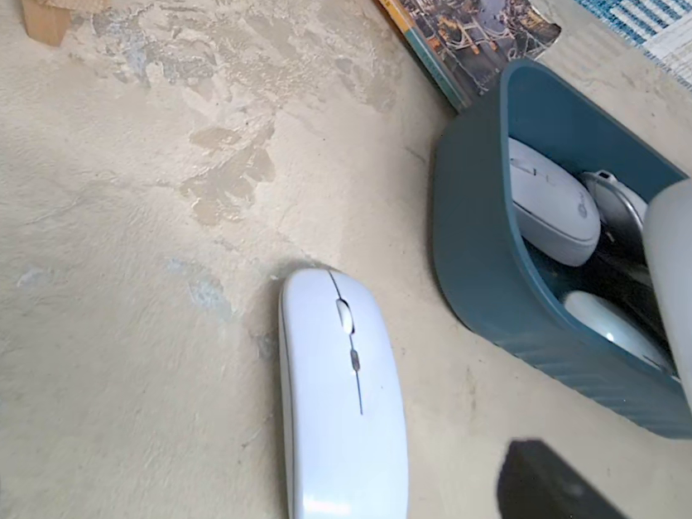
Prompt: Does the surface at (x=63, y=351) or the surface at (x=686, y=470) sit farther from the camera?
Response: Comparing how far the surface at (x=63, y=351) and the surface at (x=686, y=470) are from the camera, the farther is the surface at (x=686, y=470).

Prompt: Does the surface at (x=603, y=298) or the surface at (x=64, y=362) sit farther from the camera?
Response: Comparing how far the surface at (x=603, y=298) and the surface at (x=64, y=362) are from the camera, the farther is the surface at (x=603, y=298).

Prompt: Does the surface at (x=30, y=285) or the surface at (x=319, y=92) sit farther from the camera?
Response: Comparing how far the surface at (x=30, y=285) and the surface at (x=319, y=92) are from the camera, the farther is the surface at (x=319, y=92).

Prompt: How far away from the viewer does the surface at (x=315, y=343) sit? (Unit: inches) A rough figure will do.
Response: The distance between the lens and the surface at (x=315, y=343) is 9 in.

